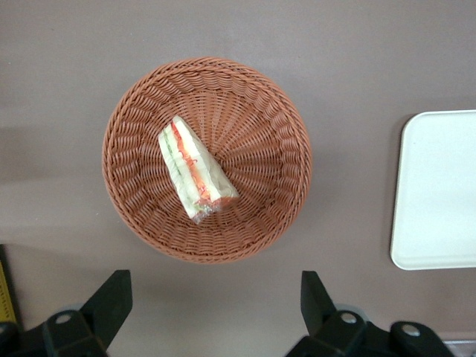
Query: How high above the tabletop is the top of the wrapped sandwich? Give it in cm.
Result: Its top is 13.1 cm up.
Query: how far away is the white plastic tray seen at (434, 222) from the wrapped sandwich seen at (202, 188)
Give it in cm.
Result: It comes to 40.0 cm.
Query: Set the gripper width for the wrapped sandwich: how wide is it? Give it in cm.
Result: Something like 5.7 cm.
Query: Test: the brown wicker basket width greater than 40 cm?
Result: Nope.
